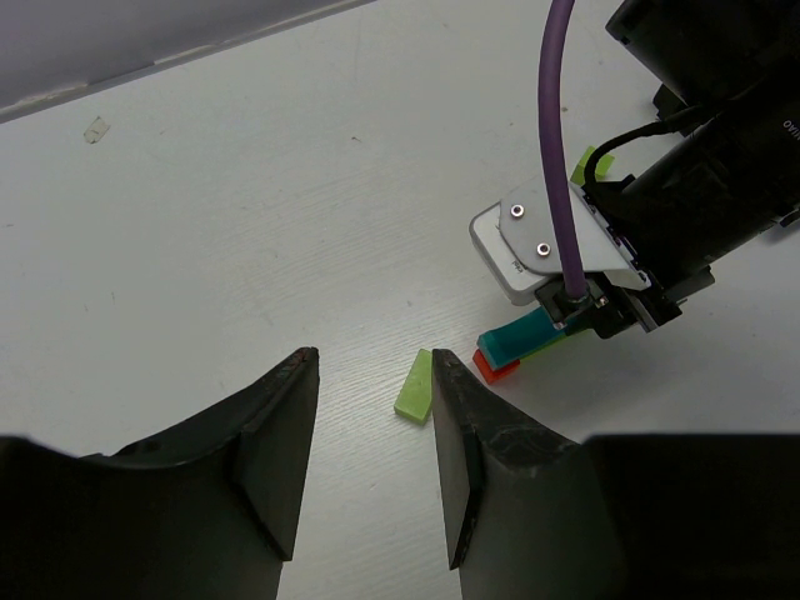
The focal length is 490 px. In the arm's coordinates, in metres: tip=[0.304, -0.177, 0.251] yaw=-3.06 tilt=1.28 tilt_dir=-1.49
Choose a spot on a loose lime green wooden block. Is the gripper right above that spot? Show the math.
Loose lime green wooden block: at (413, 384)
Spot straight below the gripper: (388, 450)
Offset right in the picture: about 0.019 m
Offset up in the picture: about 0.046 m
Picture right, in the arm's axes = (cos(yaw), sin(yaw)) = (cos(-3.06), sin(-3.06)) = (-0.997, -0.082)
Picture up, in the arm's axes = (-sin(yaw), cos(yaw)) = (0.082, -0.997)
Move = offset right * picture right + offset up * picture up = 0.019 * (-0.997, -0.082) + 0.046 * (0.082, -0.997) = (-0.015, -0.047) m
Goal = tip + move = (0.304, -0.177) + (-0.015, -0.047) = (0.289, -0.224) m
Length of the move = sqrt((-0.015)^2 + (-0.047)^2) = 0.049 m
Lined up (within 0.02 m)? 0.049 >= 0.02, so no
